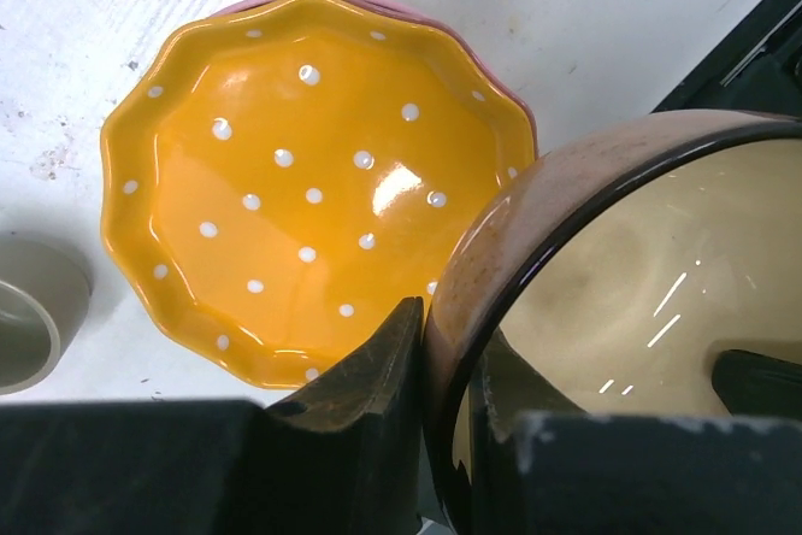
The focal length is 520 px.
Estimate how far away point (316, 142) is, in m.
0.230
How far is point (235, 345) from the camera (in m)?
0.266
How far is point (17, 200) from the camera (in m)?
0.259
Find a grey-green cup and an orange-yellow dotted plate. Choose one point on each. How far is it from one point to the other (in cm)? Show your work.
Grey-green cup: pixel (24, 287), depth ≈ 23.0 cm
Orange-yellow dotted plate: pixel (314, 136), depth ≈ 22.9 cm
Difference across the image ≈ 14.7 cm
Depth difference = 23.0 - 22.9 = 0.1 cm
Distance = √(difference across the image² + depth difference²) = √(14.7² + 0.1²) = 14.7 cm
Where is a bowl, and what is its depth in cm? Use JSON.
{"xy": [705, 234], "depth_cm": 15.6}
